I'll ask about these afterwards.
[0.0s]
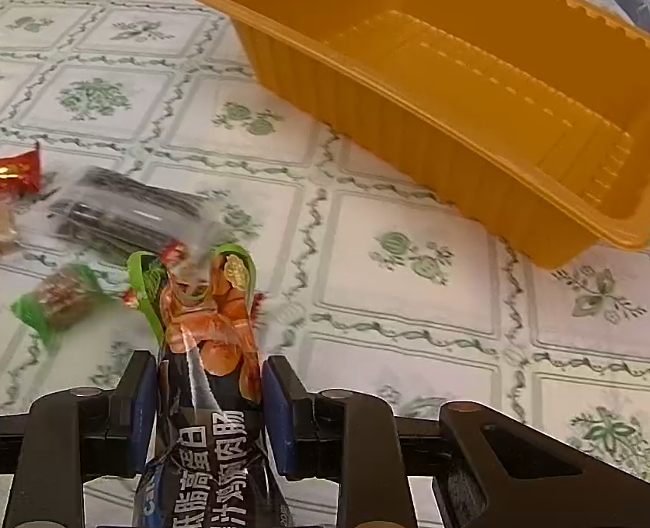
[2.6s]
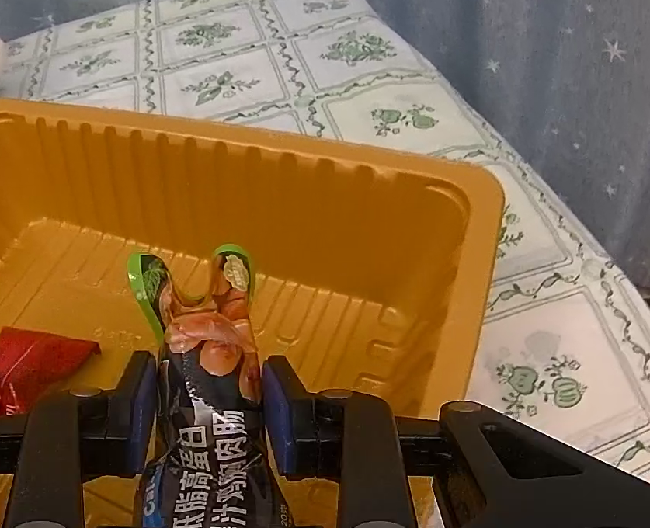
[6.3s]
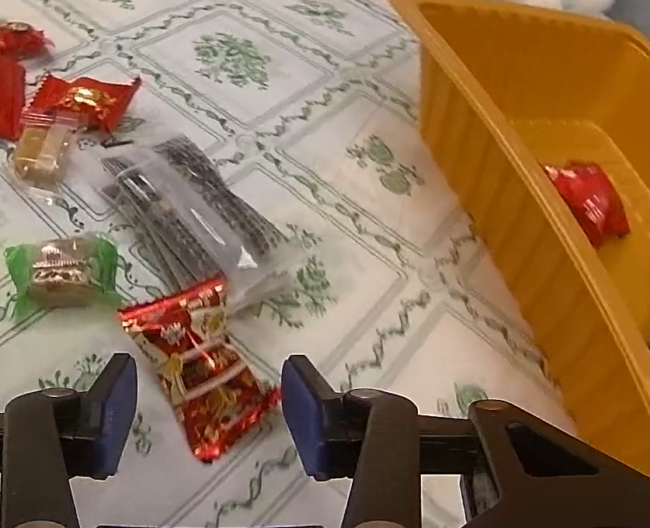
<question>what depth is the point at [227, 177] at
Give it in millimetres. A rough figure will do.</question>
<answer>Around 239 millimeters.</answer>
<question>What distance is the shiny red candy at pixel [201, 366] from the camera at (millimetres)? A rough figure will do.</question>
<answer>Around 167 millimeters.</answer>
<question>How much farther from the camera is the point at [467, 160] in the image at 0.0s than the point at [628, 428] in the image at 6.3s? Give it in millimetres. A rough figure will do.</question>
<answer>82 millimeters.</answer>
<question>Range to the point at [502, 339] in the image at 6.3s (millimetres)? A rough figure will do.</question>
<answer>Around 228 millimeters.</answer>
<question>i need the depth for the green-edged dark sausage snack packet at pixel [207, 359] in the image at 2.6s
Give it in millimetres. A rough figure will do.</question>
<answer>Around 132 millimeters.</answer>
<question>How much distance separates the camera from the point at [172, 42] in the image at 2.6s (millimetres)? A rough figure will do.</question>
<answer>Around 435 millimeters.</answer>
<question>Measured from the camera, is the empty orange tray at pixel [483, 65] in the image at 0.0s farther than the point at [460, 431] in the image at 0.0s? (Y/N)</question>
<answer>Y.</answer>
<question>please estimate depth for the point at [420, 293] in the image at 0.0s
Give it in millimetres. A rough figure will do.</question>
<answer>Around 258 millimeters.</answer>
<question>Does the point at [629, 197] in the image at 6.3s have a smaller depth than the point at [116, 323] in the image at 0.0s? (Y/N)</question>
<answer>N.</answer>
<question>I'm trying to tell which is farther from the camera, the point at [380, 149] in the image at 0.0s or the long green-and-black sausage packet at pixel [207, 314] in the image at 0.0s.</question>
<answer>The point at [380, 149] in the image at 0.0s.</answer>
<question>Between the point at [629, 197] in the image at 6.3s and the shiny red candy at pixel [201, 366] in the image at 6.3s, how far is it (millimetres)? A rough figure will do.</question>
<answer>Around 276 millimeters.</answer>
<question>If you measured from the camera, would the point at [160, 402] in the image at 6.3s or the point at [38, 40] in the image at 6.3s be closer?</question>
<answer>The point at [160, 402] in the image at 6.3s.</answer>
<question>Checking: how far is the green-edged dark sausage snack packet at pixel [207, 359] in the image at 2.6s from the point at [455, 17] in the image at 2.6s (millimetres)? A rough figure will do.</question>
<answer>Around 619 millimeters.</answer>
